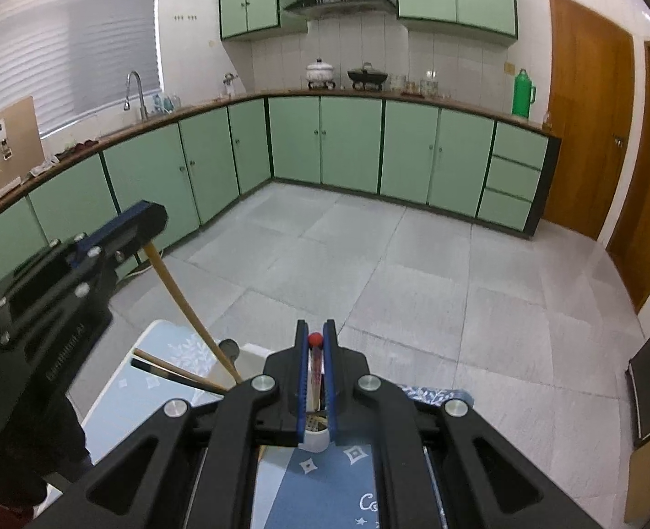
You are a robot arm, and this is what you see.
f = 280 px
Checking the point at column 482, row 394 against the point at column 296, row 195, the farther from the camera turns out to be the point at column 296, row 195.
Checking the point at column 492, row 419 against the point at column 483, row 124, the farther from the camera turns out to be the point at column 483, row 124.
Checking the point at column 203, row 124 against the point at column 361, row 329, the farther from the camera turns out to be the point at column 203, row 124.
